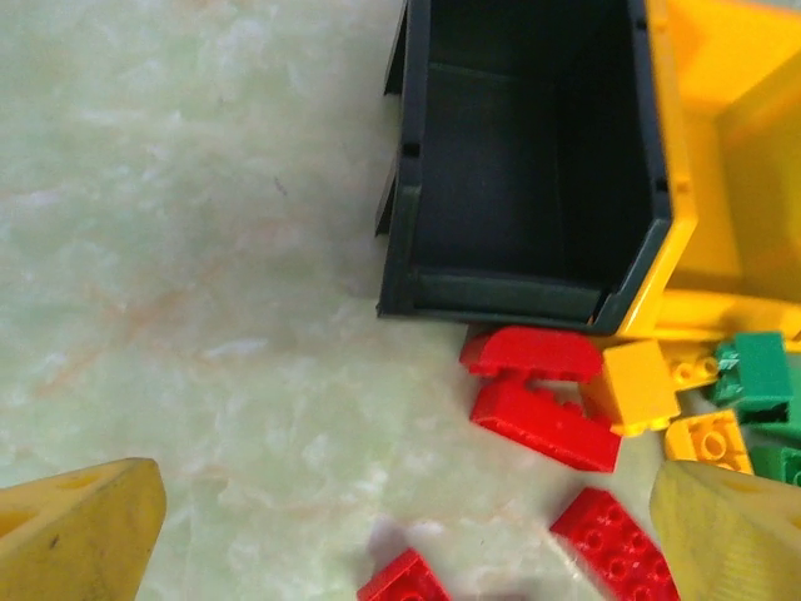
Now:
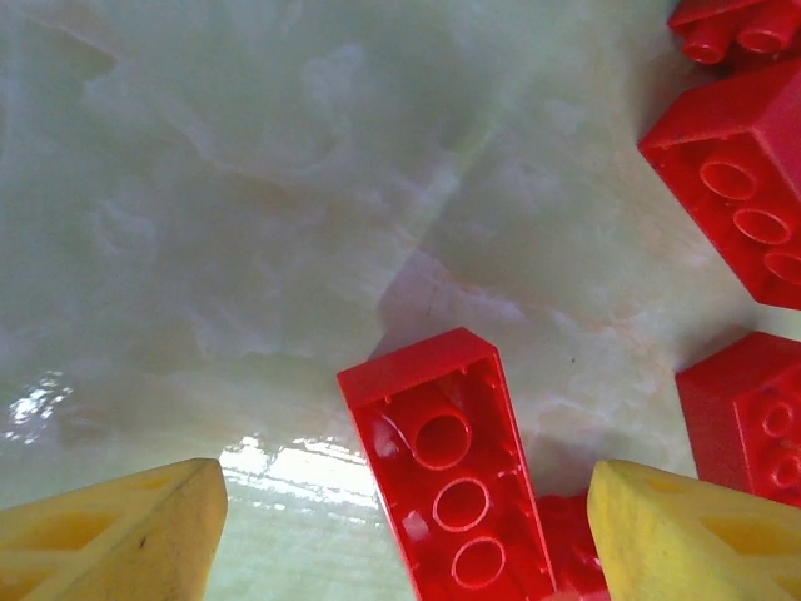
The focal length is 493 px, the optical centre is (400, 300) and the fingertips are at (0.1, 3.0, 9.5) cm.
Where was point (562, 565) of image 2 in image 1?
out of view
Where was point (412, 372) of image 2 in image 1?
[386, 579]
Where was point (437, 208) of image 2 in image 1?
[380, 490]
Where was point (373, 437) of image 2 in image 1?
out of view
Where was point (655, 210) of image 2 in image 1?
[493, 447]
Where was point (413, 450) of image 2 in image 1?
out of view
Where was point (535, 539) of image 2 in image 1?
out of view
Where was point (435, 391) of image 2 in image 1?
[402, 585]
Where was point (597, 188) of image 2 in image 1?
[457, 448]
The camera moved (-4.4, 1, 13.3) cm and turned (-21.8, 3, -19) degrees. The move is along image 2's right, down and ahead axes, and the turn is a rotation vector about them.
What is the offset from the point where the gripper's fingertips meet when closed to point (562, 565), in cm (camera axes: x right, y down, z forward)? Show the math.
In image 1: out of view, so can't triangulate
Depth by eye ≈ 12.4 cm
Right of the camera = (x - centre x) * depth / focal length = (562 - 400) * 12.4 / 493 = 4.1 cm
Down from the camera = (y - centre y) * depth / focal length = (565 - 300) * 12.4 / 493 = 6.7 cm
From the fingertips = (right, down, depth) - fingertips = (4.1, 6.7, 12.4) - (0.1, 3.0, 9.5) = (4.0, 3.7, 2.9) cm
Would closing now pinch that exact spot? no
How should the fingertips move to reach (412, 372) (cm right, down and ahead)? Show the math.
In image 1: (386, 579)
Lens distortion: small
With the camera's turn undone = (386, 579) rotated by (21.8, -3, 19) degrees = (312, 350)
Parallax in x = 312 - 412 = -100 px
Pixels from centre = 312 - 400 = -88 px
Depth = (focal length * move right - pixels from centre * move ahead) / parallax = (493 * (-4.4) - (-88) * 13.3) / (-100) = (-2169.2 - (-1170.4)) / (-100) = -998.8 / (-100) = 10.0 cm
Right of the camera = (x - centre x) * depth / focal length = (412 - 400) * 10.0 / 493 = 0.2 cm
Down from the camera = (y - centre y) * depth / focal length = (372 - 300) * 10.0 / 493 = 1.5 cm
From the fingertips = (right, down, depth) - fingertips = (0.2, 1.5, 10.0) - (0.1, 3.0, 9.5) = (0.1, -1.5, 0.5) cm
Would closing now pinch that exact spot? maybe
